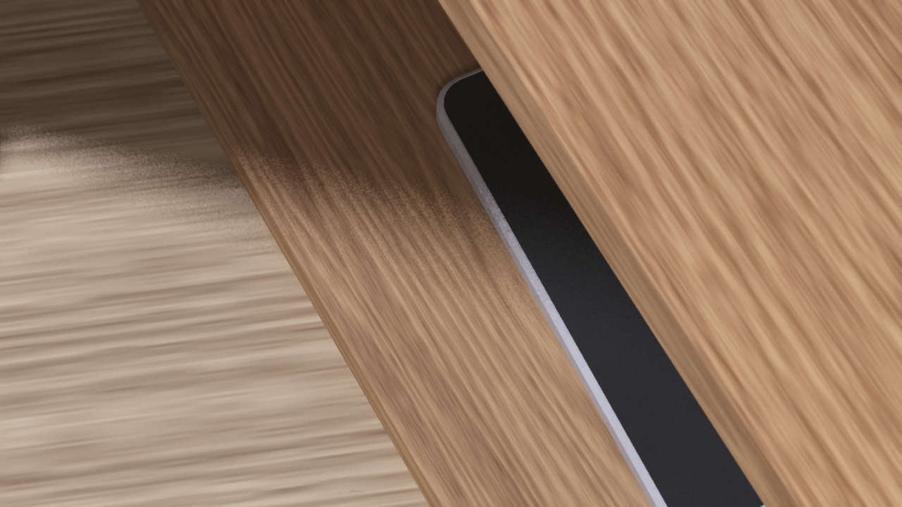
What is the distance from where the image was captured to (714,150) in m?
0.412

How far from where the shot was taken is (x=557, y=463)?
654 millimetres

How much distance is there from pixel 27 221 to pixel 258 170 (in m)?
0.068

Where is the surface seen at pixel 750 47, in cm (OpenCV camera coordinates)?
(5.1, -3.5, 42.2)

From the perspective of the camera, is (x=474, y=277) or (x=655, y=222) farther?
(x=474, y=277)

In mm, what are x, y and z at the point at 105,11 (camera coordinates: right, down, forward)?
(-102, -71, 734)

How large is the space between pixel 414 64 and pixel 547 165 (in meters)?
0.288

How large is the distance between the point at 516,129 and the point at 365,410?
0.089 meters

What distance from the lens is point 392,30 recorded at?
0.715m

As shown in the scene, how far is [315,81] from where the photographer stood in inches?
27.83

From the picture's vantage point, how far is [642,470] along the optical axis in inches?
25.39

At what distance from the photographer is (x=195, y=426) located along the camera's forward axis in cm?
67.3

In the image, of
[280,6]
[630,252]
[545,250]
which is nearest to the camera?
[630,252]

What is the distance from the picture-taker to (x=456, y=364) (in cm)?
66.7

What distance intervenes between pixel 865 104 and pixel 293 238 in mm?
290

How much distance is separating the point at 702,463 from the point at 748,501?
0.050ft

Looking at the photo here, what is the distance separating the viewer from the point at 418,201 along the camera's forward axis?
0.689 meters

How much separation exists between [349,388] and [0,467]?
96mm

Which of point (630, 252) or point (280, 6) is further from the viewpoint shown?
point (280, 6)

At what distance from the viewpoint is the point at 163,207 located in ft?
2.310

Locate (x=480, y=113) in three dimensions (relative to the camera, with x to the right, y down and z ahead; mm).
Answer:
(8, -39, 693)

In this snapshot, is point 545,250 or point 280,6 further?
point 280,6

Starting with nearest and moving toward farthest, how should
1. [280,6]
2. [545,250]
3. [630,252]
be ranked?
[630,252], [545,250], [280,6]
